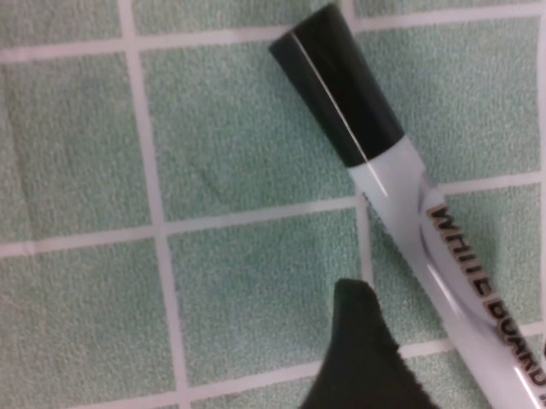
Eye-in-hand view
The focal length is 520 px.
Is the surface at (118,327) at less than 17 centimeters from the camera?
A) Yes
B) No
A
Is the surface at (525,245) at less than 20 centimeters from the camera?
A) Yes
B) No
A
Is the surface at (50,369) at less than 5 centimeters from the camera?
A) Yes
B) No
B
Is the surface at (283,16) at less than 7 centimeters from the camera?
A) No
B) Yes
A
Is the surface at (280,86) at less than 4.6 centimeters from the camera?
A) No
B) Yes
A
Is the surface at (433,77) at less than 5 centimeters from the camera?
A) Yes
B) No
B
